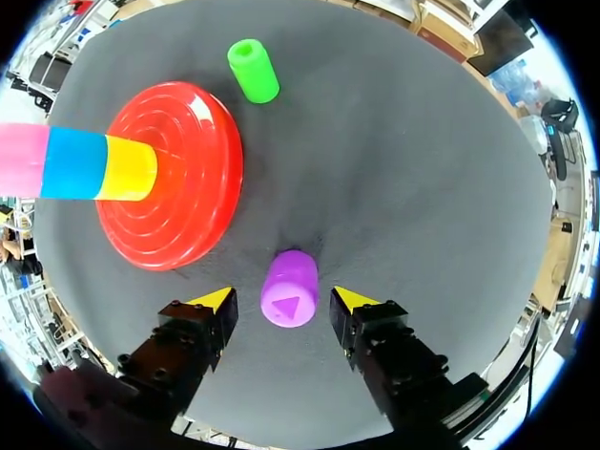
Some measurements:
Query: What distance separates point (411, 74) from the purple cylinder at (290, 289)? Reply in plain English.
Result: The distance from point (411, 74) to the purple cylinder at (290, 289) is 204 millimetres.
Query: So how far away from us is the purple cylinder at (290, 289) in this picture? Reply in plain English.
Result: In this image, the depth of the purple cylinder at (290, 289) is roughly 97 millimetres.
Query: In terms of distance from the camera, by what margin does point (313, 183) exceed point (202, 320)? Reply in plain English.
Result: Behind point (202, 320), at a greater camera distance, sits point (313, 183), by 75 millimetres.
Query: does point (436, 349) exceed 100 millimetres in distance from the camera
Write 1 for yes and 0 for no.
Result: 1
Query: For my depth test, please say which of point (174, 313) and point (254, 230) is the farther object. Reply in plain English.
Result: Of the two, point (174, 313) and point (254, 230), the farther is point (254, 230).
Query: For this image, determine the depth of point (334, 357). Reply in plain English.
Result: Measured from the camera, point (334, 357) is 165 millimetres away.
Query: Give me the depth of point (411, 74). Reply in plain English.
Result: In camera coordinates, point (411, 74) has a depth of 125 millimetres.
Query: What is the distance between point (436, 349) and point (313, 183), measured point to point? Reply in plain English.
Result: The 3D distance between point (436, 349) and point (313, 183) comes to 236 millimetres.
